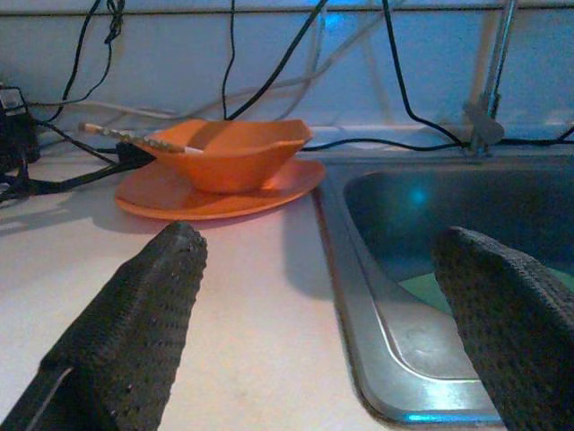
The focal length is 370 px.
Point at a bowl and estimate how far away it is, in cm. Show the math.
Location: (256, 159)
Edges: (153, 155), (291, 156)
Size in the image = √((291 − 153)² + (156 − 155)²) = 138 px
Physical size ≈ 13.4 cm
Depth = focal length × physical size ÷ size in the image = 370 × 13.4 ÷ 138 = 35.9 cm
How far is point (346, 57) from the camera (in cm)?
52.2
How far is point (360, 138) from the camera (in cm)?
56.9
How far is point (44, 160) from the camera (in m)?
0.54
